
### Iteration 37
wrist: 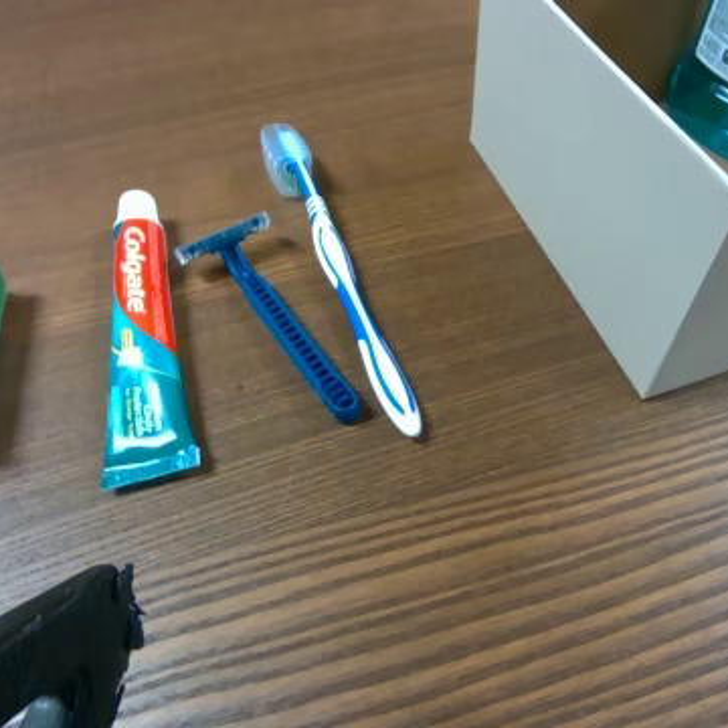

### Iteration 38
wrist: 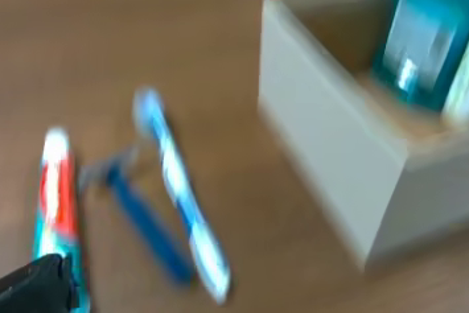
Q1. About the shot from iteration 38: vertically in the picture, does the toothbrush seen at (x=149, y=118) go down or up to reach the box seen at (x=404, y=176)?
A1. down

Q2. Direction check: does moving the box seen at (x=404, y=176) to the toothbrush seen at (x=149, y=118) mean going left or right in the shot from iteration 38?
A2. left

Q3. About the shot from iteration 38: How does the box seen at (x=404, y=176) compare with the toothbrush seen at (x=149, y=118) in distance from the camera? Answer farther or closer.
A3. closer

